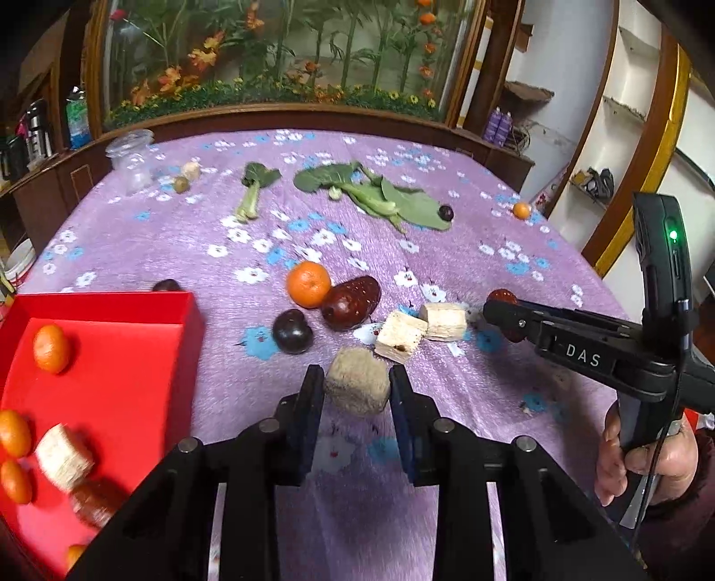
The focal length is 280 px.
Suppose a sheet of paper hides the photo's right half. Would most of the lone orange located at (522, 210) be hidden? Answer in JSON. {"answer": "yes"}
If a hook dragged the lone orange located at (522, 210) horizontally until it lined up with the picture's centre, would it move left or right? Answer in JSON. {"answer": "left"}
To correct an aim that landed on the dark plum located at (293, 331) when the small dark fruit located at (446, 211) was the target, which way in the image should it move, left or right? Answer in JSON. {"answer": "right"}
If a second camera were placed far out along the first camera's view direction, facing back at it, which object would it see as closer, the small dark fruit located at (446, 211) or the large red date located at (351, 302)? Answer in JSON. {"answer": "the small dark fruit"}
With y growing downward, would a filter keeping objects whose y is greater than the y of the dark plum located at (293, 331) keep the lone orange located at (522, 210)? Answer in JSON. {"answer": "no"}
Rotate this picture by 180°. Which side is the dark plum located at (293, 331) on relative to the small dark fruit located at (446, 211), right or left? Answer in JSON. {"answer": "right"}
